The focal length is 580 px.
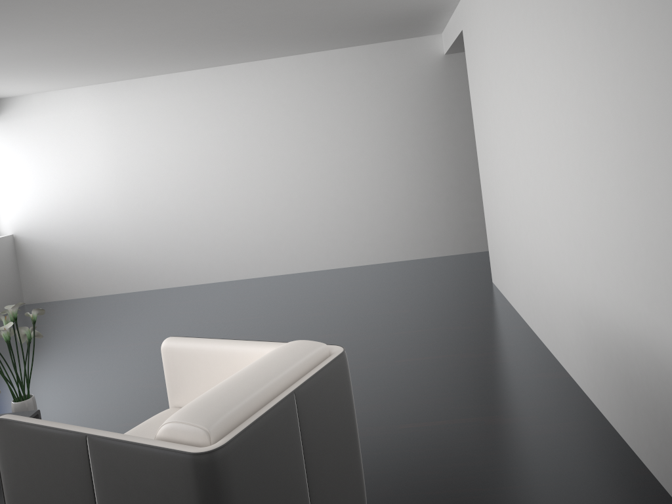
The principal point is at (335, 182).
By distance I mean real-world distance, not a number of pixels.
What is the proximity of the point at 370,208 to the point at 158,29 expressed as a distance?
3113 millimetres

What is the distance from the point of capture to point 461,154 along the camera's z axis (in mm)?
6535

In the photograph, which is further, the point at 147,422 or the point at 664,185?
the point at 147,422

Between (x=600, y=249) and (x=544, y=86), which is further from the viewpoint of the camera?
(x=544, y=86)

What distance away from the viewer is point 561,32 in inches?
99.7

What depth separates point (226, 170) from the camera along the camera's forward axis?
22.1 feet

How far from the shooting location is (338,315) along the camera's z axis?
15.7ft

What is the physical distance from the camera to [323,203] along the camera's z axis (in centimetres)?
669

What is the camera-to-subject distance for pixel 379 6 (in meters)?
4.82

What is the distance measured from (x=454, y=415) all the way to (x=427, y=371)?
1.89 ft

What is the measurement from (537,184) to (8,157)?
20.6 ft

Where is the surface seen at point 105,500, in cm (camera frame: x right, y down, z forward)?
(-63, 87, 158)

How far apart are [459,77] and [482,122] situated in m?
1.94

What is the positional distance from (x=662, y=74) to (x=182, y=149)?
18.9ft

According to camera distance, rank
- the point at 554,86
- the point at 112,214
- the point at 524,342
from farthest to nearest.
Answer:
the point at 112,214
the point at 524,342
the point at 554,86

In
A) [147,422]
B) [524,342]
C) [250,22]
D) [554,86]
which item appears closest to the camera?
[147,422]

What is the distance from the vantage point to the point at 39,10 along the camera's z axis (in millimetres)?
3729

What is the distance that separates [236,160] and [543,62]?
4.47 metres

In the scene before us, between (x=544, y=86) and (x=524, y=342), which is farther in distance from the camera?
(x=524, y=342)

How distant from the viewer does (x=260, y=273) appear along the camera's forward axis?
6.80m

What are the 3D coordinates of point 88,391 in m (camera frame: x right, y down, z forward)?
(-1.62, 1.37, 3.79)

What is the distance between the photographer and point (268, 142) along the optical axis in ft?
21.9

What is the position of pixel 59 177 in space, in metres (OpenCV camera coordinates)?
(-3.31, -0.06, 6.91)
